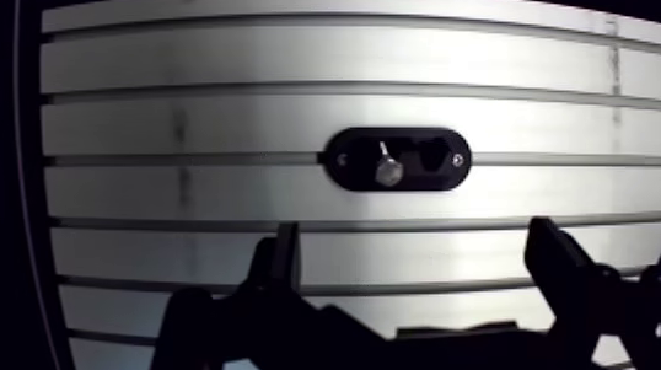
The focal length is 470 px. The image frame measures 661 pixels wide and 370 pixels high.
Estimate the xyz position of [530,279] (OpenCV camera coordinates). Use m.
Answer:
(0.164, 0.078, 0.358)

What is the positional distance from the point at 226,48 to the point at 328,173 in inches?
4.56

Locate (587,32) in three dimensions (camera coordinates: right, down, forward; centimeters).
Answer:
(20.8, -12.3, 32.6)

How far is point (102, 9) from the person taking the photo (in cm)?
31.5

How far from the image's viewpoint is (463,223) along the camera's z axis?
1.149 ft

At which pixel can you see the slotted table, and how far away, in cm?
(183, 117), 32.9 cm

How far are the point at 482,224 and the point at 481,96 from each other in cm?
9.8

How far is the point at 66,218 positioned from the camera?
1.113 ft

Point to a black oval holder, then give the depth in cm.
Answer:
(428, 161), 32.2 cm

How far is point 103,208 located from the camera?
336 mm

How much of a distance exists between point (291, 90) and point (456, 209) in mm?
149

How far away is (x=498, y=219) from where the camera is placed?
35.0cm

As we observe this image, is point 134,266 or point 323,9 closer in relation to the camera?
point 323,9

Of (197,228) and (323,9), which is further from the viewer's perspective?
(197,228)

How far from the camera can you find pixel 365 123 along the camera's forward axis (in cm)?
33.2

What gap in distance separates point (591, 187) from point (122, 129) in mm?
373

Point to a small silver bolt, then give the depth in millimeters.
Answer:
(388, 166), 285 millimeters

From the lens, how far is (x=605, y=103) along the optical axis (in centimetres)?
34.1

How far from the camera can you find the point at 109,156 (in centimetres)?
33.4
